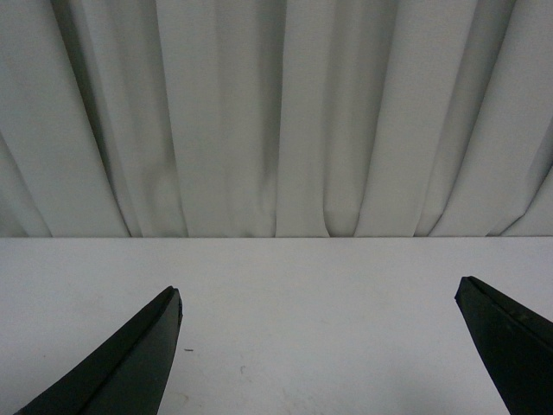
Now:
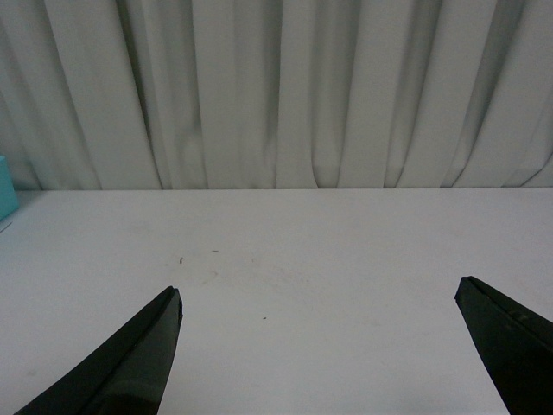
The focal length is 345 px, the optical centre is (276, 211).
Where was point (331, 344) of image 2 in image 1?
[331, 345]
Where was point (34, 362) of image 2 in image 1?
[35, 363]
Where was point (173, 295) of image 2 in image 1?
on the gripper
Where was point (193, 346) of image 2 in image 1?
[193, 346]
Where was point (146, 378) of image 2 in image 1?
on the gripper
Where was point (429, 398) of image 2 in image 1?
[430, 399]
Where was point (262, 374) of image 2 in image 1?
[262, 375]
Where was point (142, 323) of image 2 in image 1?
on the gripper
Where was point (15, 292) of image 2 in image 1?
[16, 292]
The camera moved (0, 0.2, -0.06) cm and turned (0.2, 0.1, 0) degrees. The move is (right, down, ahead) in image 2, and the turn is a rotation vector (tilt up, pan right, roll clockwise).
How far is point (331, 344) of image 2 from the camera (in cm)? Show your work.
In image 1: (331, 345)
Lens distortion: small
Corrected for the turn = (331, 345) rotated by (-0.2, -0.1, 0) degrees = (330, 346)
Parallax in y = 346 - 344 = 2 px, too small to triangulate
Depth by eye: about 39.0 cm
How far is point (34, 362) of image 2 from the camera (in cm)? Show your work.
In image 1: (35, 363)
Lens distortion: small
Corrected for the turn = (35, 363) rotated by (-0.2, -0.1, 0) degrees = (34, 365)
Parallax in y = 365 - 362 = 3 px, too small to triangulate
Depth by eye: about 37.3 cm
